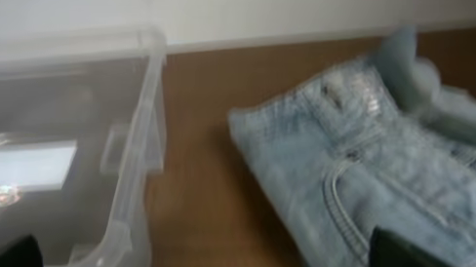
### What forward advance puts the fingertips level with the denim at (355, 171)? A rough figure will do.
13 cm

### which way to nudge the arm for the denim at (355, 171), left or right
right

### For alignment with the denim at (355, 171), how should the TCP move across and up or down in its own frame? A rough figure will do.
right 12 cm; down 5 cm

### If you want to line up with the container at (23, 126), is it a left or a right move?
left

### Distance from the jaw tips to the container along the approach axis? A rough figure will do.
32 cm

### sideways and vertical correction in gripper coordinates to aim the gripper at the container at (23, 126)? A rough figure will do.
left 23 cm; down 9 cm

